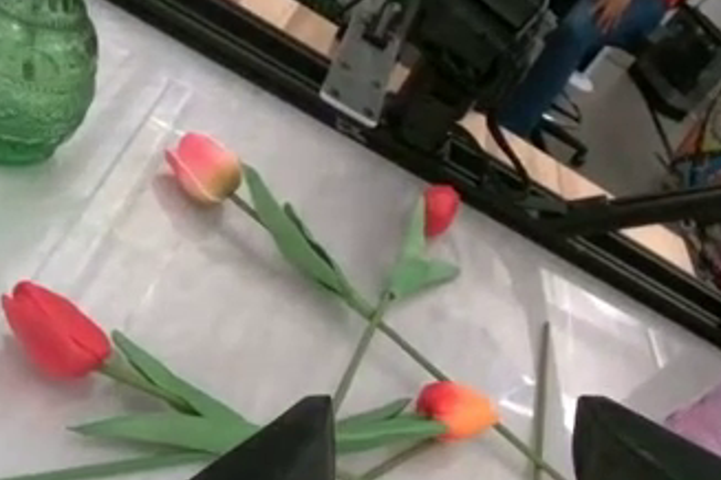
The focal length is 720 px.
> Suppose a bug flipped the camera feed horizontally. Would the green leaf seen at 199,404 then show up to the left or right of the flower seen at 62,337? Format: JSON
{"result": "left"}
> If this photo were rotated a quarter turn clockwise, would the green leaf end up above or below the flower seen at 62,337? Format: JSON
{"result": "below"}
